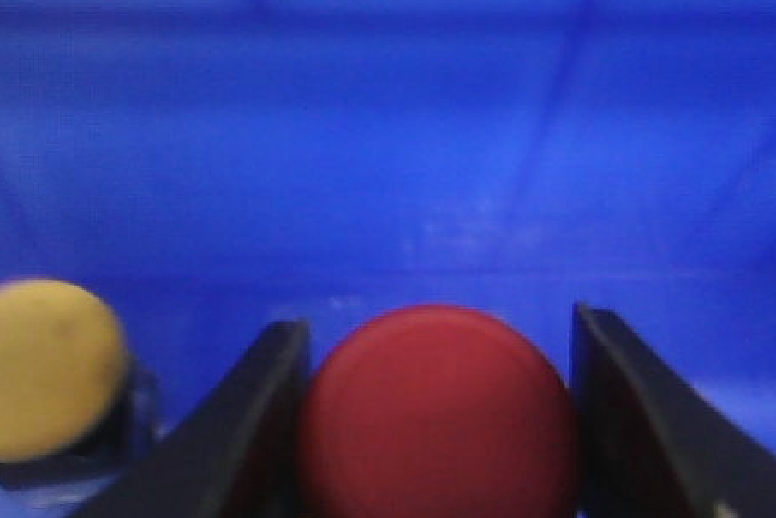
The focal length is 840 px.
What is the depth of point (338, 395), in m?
0.102
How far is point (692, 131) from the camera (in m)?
0.210
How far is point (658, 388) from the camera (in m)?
0.091
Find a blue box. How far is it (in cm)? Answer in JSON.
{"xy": [226, 91], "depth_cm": 18.3}
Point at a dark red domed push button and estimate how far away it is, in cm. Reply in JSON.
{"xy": [439, 433], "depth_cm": 10.1}
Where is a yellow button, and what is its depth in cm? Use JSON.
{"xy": [28, 366], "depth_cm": 17.4}
